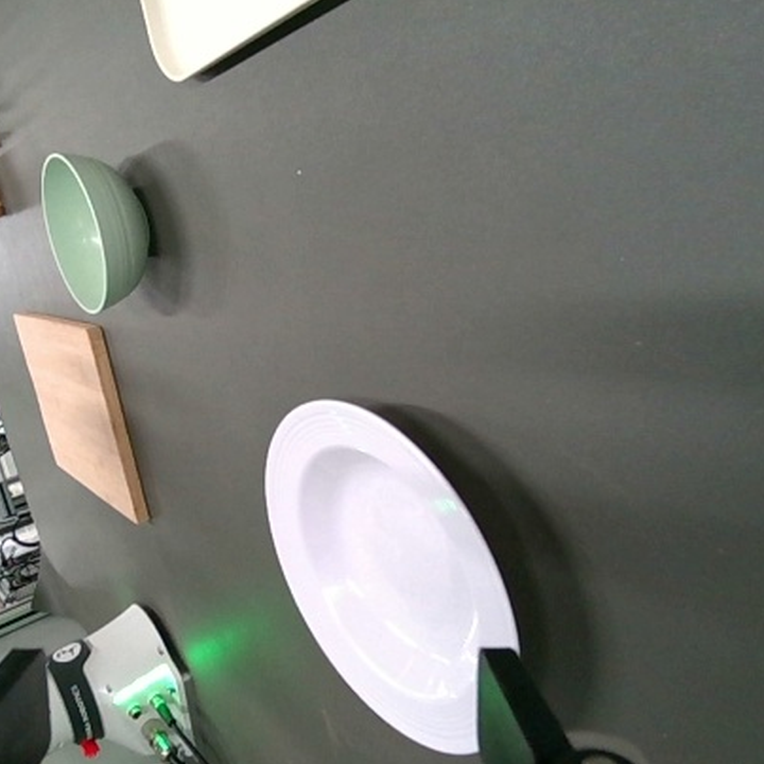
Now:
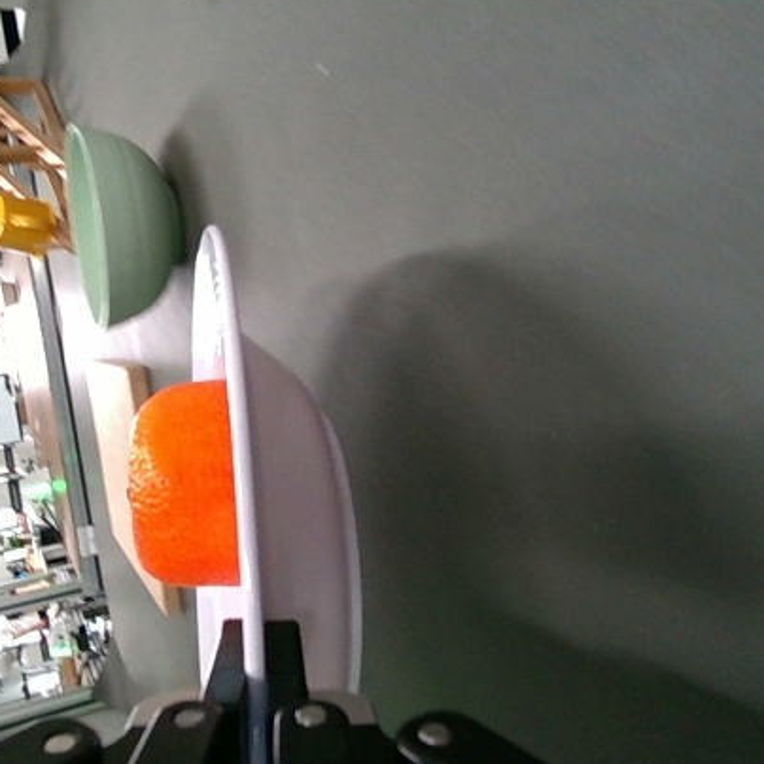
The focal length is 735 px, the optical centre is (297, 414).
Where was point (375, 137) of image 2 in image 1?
[342, 226]
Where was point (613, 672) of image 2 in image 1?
[490, 509]
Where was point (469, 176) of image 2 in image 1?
[407, 266]
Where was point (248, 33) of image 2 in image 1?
[229, 122]
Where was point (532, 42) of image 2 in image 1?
[441, 213]
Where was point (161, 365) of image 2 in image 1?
[124, 329]
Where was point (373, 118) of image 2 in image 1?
[341, 215]
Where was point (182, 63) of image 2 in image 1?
[153, 112]
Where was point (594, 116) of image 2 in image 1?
[473, 259]
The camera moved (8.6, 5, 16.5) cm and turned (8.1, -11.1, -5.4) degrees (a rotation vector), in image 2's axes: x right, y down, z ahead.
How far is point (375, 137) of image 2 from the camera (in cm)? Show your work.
In image 1: (342, 226)
Lens distortion: small
Corrected for the turn = (342, 226) rotated by (-8.1, 11.1, 5.4) degrees = (498, 341)
Disparity in y = 341 - 137 = 204 px
Pixels from centre = 341 - 414 = -73 px
Depth = (focal length * move down - pixels from centre * move ahead) / disparity = (735 * 5 - (-73) * 16.5) / 204 = (3675 - (-1204.5)) / 204 = 4879.5 / 204 = 23.9 cm
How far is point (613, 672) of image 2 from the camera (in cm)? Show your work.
In image 1: (490, 509)
Lens distortion: small
Corrected for the turn = (490, 509) rotated by (-8.1, 11.1, 5.4) degrees = (645, 656)
Disparity in x = 645 - 613 = 32 px
Pixels from centre = 645 - 297 = 348 px
Depth = (focal length * move right - pixels from centre * move ahead) / disparity = (735 * 8.6 - 348 * 16.5) / 32 = (6321 - 5742) / 32 = 579 / 32 = 18.1 cm
